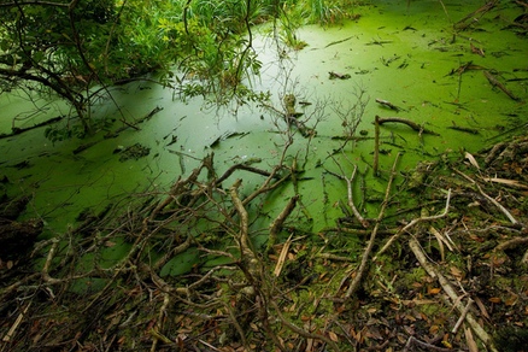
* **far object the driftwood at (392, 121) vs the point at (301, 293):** The driftwood at (392, 121)
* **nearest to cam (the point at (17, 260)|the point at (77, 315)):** The point at (77, 315)
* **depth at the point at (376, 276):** 277 centimeters
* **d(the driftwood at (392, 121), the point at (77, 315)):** 318 centimeters
